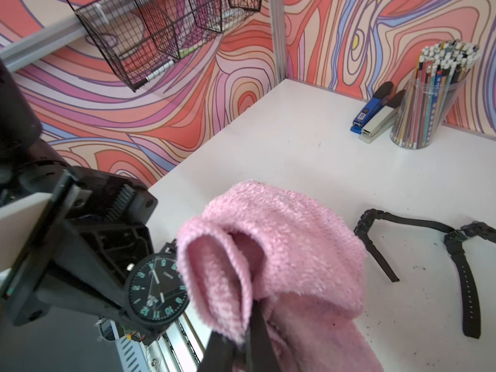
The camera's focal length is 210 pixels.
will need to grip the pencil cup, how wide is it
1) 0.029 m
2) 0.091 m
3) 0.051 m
2)
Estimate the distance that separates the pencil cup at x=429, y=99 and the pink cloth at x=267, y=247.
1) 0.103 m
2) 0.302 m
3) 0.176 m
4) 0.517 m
4)
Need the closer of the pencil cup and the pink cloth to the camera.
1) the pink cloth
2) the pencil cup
1)
